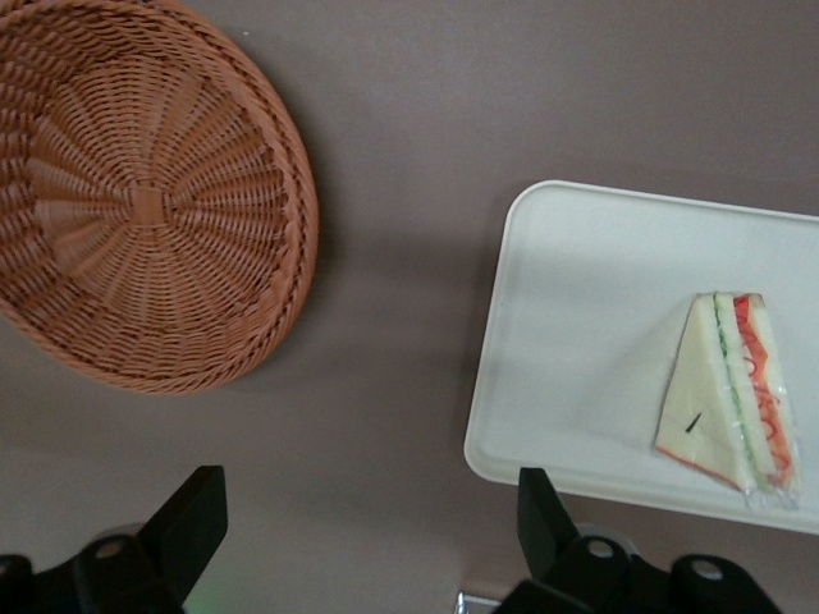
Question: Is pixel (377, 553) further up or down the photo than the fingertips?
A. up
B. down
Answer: B

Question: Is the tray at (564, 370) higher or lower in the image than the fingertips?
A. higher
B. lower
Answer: A

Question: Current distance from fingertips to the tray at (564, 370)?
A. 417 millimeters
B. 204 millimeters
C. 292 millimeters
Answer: C

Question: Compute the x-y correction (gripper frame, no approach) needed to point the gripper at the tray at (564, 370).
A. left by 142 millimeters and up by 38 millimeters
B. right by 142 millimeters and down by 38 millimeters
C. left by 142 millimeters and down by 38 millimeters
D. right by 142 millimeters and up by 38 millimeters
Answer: B

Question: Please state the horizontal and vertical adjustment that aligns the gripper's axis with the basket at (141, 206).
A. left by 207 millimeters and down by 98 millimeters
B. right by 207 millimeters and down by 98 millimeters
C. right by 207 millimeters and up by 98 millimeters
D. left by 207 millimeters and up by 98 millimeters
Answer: D

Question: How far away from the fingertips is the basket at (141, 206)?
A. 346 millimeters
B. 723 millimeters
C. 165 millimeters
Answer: A

